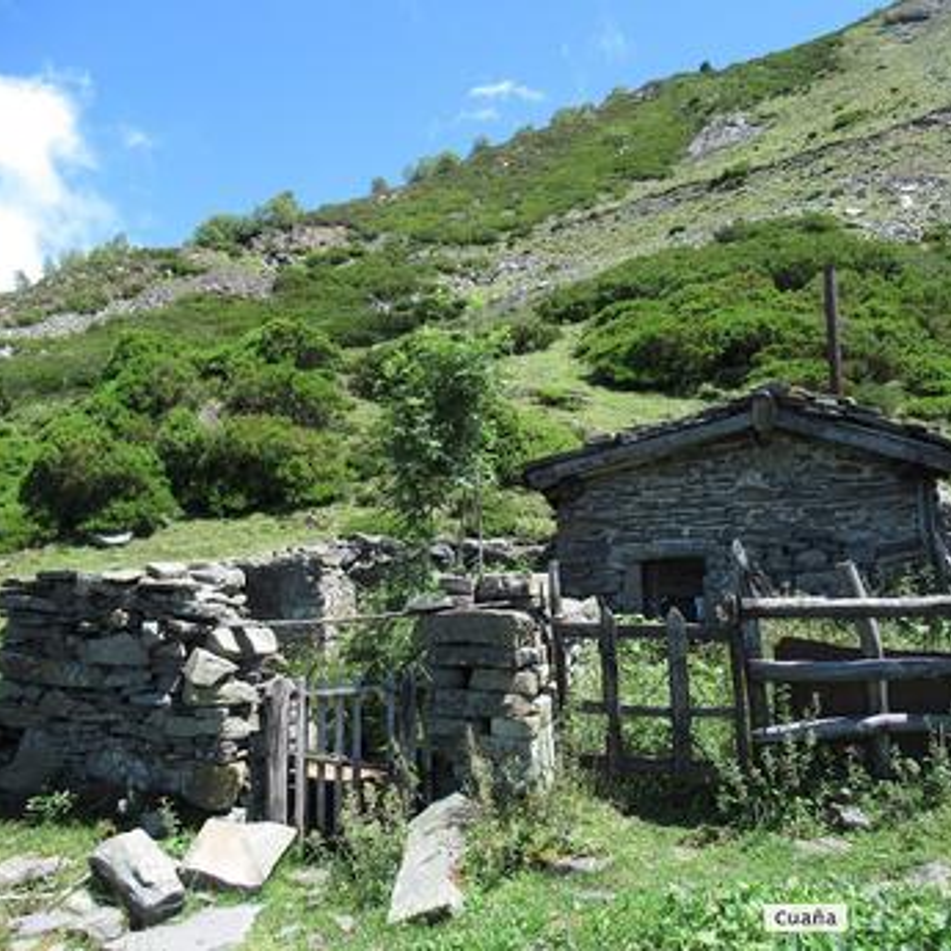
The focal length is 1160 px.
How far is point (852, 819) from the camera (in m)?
7.453
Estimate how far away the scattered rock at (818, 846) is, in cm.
714.8
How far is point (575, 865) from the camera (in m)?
7.148
